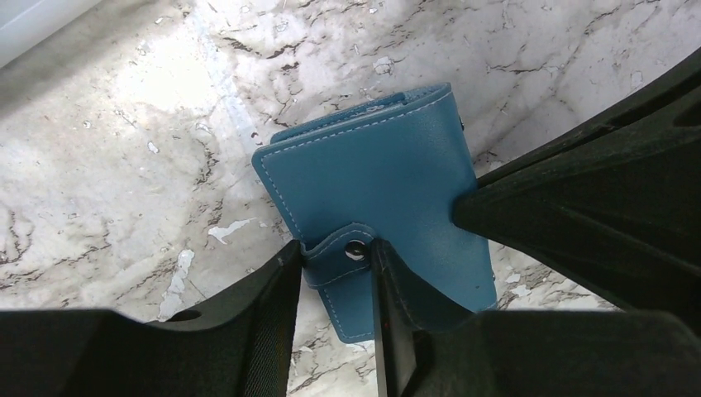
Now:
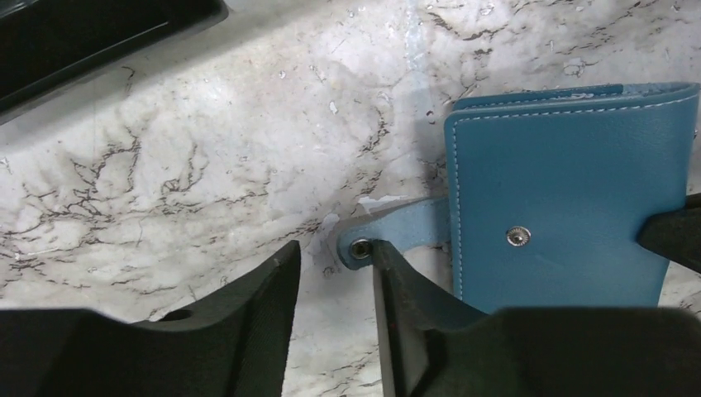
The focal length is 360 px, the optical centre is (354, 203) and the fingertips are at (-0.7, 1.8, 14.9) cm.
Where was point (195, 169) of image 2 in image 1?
[21, 237]
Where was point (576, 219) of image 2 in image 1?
[401, 216]
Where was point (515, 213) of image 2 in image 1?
[347, 226]
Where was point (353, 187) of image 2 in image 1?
[198, 220]
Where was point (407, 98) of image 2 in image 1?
[228, 125]
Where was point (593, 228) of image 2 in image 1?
[419, 221]
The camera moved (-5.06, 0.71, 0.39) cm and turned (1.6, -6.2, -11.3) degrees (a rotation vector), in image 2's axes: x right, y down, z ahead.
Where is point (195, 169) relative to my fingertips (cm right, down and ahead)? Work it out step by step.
In image 1: (21, 237)
Lens distortion: small
With the camera's turn undone = (21, 237) rotated by (-1.6, 6.2, 11.3) degrees = (86, 187)
Shift in x = 86 - 195 = -109 px
Pixels from centre = 86 - 354 = -268 px
Depth = (focal length * move right - pixels from centre * move ahead) / shift = (360 * (-5.06) - (-268) * 0.39) / (-109) = (-1821.6 - (-104.52)) / (-109) = -1717.08 / (-109) = 15.8 cm
Right of the camera = (x - centre x) * depth / focal length = (195 - 354) * 15.8 / 360 = -7.0 cm
Down from the camera = (y - centre y) * depth / focal length = (169 - 203) * 15.8 / 360 = -1.5 cm
Offset = (right, down, depth) - fingertips = (-7.0, -1.5, 15.8) - (-0.7, 1.8, 14.9) = (-6.3, -3.3, 0.9) cm
Would the fingertips close on that exact spot? no
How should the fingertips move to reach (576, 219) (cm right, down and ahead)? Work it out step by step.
In image 1: (401, 216)
Lens distortion: small
With the camera's turn undone = (401, 216) rotated by (-1.6, 6.2, 11.3) degrees = (437, 239)
Shift in x = 437 - 576 = -139 px
Pixels from centre = 437 - 354 = 83 px
Depth = (focal length * move right - pixels from centre * move ahead) / shift = (360 * (-5.06) - 83 * 0.39) / (-139) = (-1821.6 - 32.37) / (-139) = -1853.97 / (-139) = 13.3 cm
Right of the camera = (x - centre x) * depth / focal length = (576 - 354) * 13.3 / 360 = 8.2 cm
Down from the camera = (y - centre y) * depth / focal length = (219 - 203) * 13.3 / 360 = 0.6 cm
Offset = (right, down, depth) - fingertips = (8.2, 0.6, 13.3) - (-0.7, 1.8, 14.9) = (8.9, -1.2, -1.6) cm
Would the fingertips close on that exact spot? no
